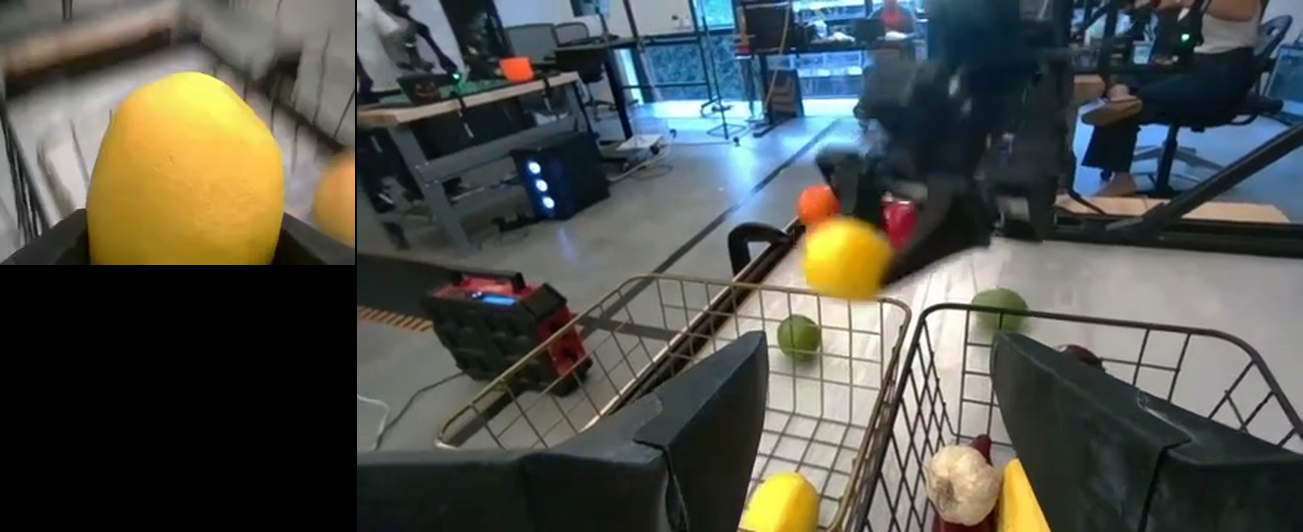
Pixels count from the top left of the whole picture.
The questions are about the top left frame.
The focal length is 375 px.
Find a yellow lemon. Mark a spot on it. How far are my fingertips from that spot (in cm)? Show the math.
Where the fingertips would meet: at (174, 225), depth ≈ 10.9 cm
Yellow lemon: at (185, 212), depth ≈ 7.9 cm
Ahead = object depth - fingertip depth = 7.9 - 10.9 = -3.0 cm
Right of the fingertips ≈ -0.1 cm
Down from the fingertips ≈ -0.8 cm
Straight-line distance = sqrt(ahead^2 + right^2 + down^2) = sqrt((-3.0)^2 + (-0.1)^2 + (-0.8)^2) = 3.1 cm
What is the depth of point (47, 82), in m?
0.578
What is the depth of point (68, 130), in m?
0.493
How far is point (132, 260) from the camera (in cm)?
8.3
